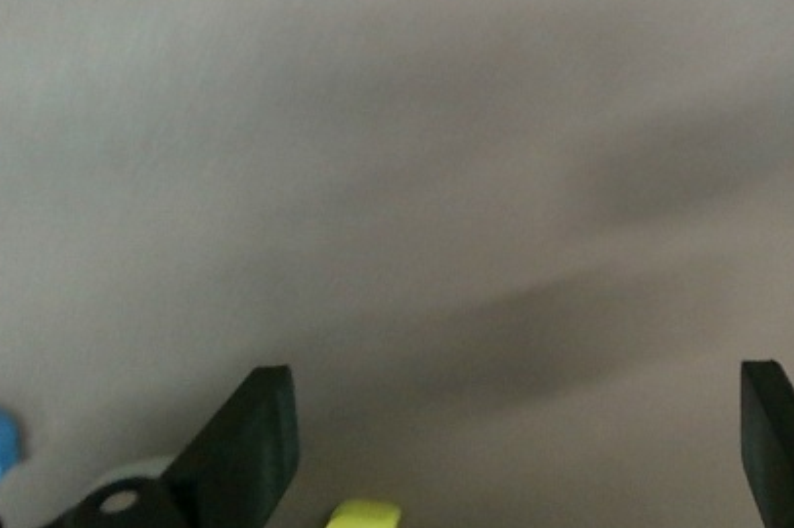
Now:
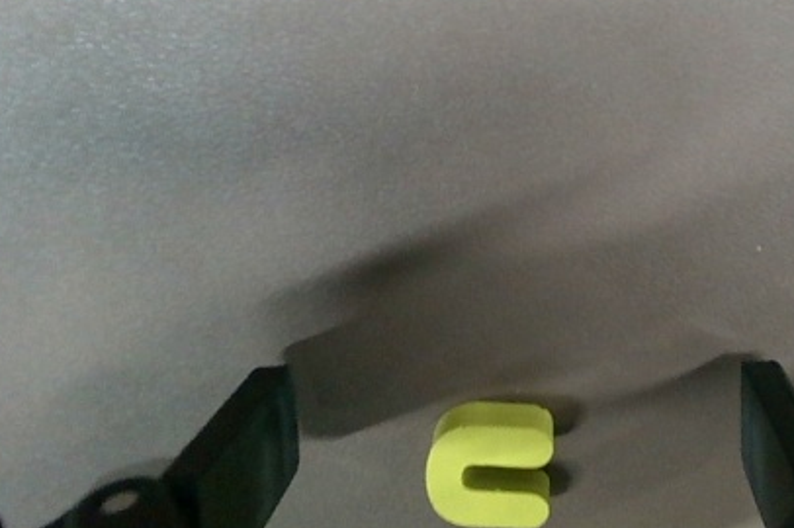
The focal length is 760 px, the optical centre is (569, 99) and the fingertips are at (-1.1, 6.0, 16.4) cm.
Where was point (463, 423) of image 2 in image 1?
[345, 513]
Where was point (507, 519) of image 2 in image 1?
out of view
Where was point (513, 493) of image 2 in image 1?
out of view
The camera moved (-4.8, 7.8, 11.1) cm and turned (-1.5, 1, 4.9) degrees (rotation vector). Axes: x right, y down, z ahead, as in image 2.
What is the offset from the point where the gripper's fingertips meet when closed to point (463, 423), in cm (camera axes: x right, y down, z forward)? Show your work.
Same point in image 1: (345, 513)
Lens distortion: small
With the camera's turn undone = (345, 513) rotated by (1.5, -1, -4.9) degrees = (369, 507)
Disparity in x = 369 - 463 = -94 px
Pixels from centre = 369 - 569 = -200 px
Depth = (focal length * move right - pixels from centre * move ahead) / disparity = (760 * (-4.8) - (-200) * 11.1) / (-94) = (-3648 - (-2220)) / (-94) = -1428 / (-94) = 15.2 cm
Right of the camera = (x - centre x) * depth / focal length = (463 - 569) * 15.2 / 760 = -2.1 cm
Down from the camera = (y - centre y) * depth / focal length = (423 - 99) * 15.2 / 760 = 6.5 cm
Offset = (right, down, depth) - fingertips = (-2.1, 6.5, 15.2) - (-1.1, 6.0, 16.4) = (-1.0, 0.5, -1.2) cm
Between the fingers? yes
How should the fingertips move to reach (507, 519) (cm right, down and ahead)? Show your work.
Same point in image 1: out of view, so can't triangulate
Estimated depth: about 14.5 cm
Right of the camera = (x - centre x) * depth / focal length = (507 - 569) * 14.5 / 760 = -1.2 cm
Down from the camera = (y - centre y) * depth / focal length = (519 - 99) * 14.5 / 760 = 8.0 cm
Offset = (right, down, depth) - fingertips = (-1.2, 8.0, 14.5) - (-1.1, 6.0, 16.4) = (-0.1, 2.0, -1.9) cm
Between the fingers? no
